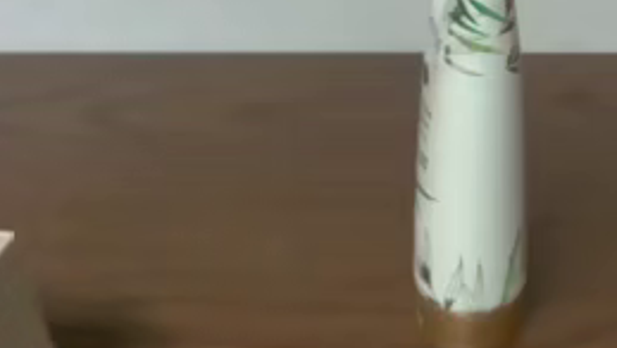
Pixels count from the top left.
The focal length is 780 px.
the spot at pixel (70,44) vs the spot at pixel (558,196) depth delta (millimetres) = 236
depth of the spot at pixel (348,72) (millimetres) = 582
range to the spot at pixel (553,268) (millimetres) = 368
